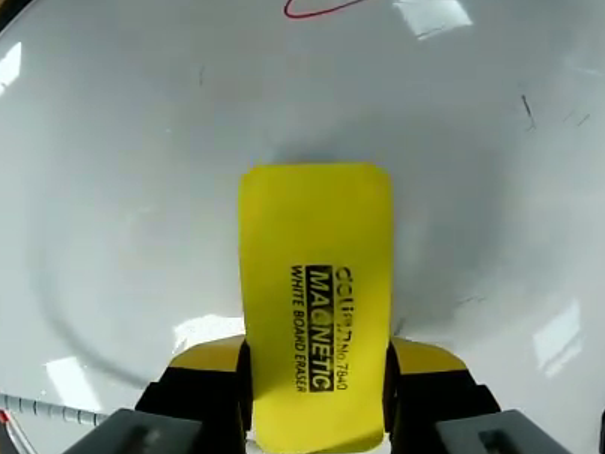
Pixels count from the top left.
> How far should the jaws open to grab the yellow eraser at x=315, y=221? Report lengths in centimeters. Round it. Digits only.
4
